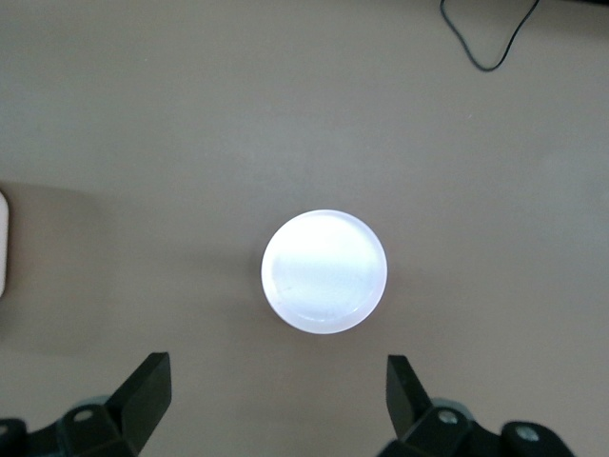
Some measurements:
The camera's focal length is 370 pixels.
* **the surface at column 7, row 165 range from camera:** 545 mm
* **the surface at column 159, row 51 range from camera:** 534 mm
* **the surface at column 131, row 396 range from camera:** 117 mm
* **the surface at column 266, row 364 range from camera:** 571 mm
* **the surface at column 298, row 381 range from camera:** 574 mm
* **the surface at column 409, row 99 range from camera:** 541 mm
